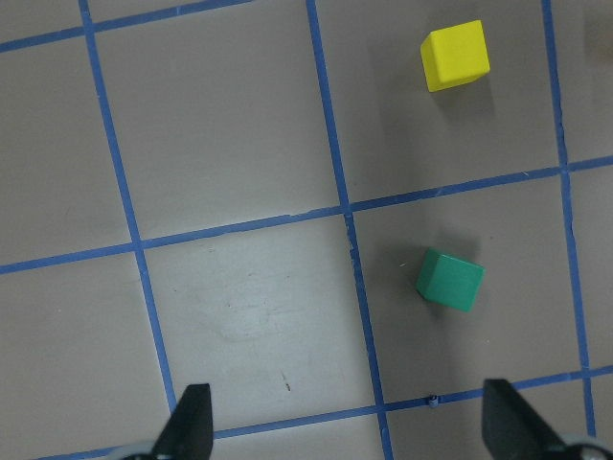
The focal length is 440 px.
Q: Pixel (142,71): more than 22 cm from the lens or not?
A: yes
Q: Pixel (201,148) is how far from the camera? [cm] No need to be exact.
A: 49 cm
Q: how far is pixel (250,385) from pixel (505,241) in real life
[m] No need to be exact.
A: 0.33 m
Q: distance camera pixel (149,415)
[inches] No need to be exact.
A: 21 in
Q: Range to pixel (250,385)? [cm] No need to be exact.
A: 52 cm
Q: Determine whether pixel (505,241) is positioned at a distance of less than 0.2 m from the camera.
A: no
